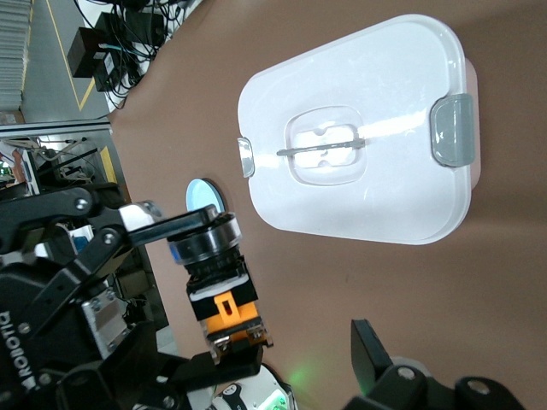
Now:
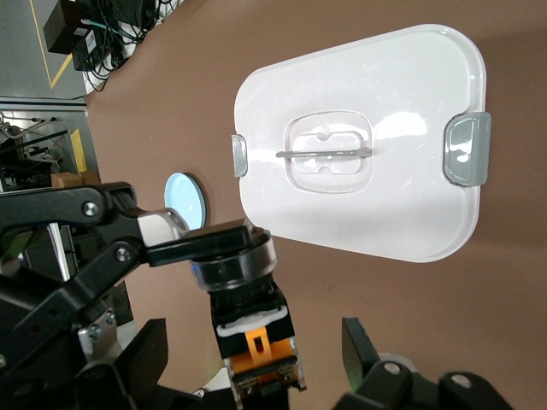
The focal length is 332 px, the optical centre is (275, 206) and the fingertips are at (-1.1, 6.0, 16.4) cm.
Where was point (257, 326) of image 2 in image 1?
[222, 290]
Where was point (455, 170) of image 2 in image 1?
[442, 152]
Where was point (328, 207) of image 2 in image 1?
[330, 198]
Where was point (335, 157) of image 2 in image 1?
[332, 150]
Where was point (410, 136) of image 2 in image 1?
[398, 123]
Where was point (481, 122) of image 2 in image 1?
[463, 104]
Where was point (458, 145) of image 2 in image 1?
[443, 128]
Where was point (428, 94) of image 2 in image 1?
[411, 82]
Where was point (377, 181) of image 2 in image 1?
[372, 169]
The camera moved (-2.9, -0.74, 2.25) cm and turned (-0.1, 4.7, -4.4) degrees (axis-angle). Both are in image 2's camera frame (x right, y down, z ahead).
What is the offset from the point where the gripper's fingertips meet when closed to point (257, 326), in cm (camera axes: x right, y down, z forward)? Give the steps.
Match in image 1: (222, 290)
Lens distortion: small
With the camera's turn undone = (222, 290) rotated by (0.1, -4.7, 4.4) degrees = (187, 285)
Parallax in x = 187 - 257 = -70 px
Pixels from centre = 187 - 275 = -88 px
Depth = (focal length × move right - pixels from centre × move ahead) / parallax = (332 × (-2.9) - (-88) × 2.25) / (-70) = (-962.8 - (-198)) / (-70) = -764.8 / (-70) = 10.9 cm
Right of the camera = (x - centre x) × depth / focal length = (257 - 275) × 10.9 / 332 = -0.6 cm
Down from the camera = (y - centre y) × depth / focal length = (326 - 206) × 10.9 / 332 = 3.9 cm
From the fingertips = (right, down, depth) - fingertips = (-0.6, 3.9, 10.9) - (-1.1, 6.0, 16.4) = (0.5, -2.1, -5.5) cm
Between the fingers? no
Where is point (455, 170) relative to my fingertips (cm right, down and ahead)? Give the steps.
Match in image 1: (442, 152)
Lens distortion: small
With the camera's turn undone = (442, 152) rotated by (0.1, -4.7, 4.4) degrees = (413, 165)
Parallax in x = 413 - 455 = -42 px
Pixels from centre = 413 - 275 = 138 px
Depth = (focal length × move right - pixels from centre × move ahead) / parallax = (332 × (-2.9) - 138 × 2.25) / (-42) = (-962.8 - 310.5) / (-42) = -1273.3 / (-42) = 30.3 cm
Right of the camera = (x - centre x) × depth / focal length = (455 - 275) × 30.3 / 332 = 16.4 cm
Down from the camera = (y - centre y) × depth / focal length = (170 - 206) × 30.3 / 332 = -3.3 cm
From the fingertips = (right, down, depth) - fingertips = (16.4, -3.3, 30.3) - (-1.1, 6.0, 16.4) = (17.5, -9.3, 13.9) cm
Between the fingers? no
